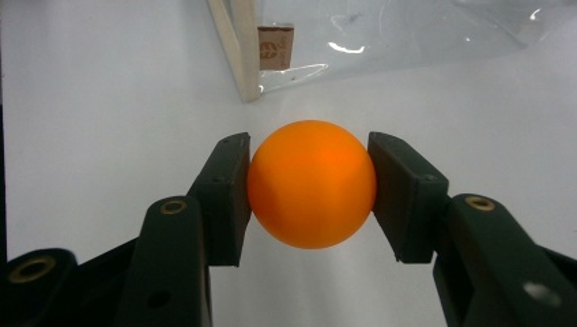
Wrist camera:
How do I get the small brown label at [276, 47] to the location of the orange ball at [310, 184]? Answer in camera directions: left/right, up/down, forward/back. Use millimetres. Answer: Right: 12 millimetres, down: 65 millimetres, back: 62 millimetres.
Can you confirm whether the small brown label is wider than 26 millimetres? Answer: No.
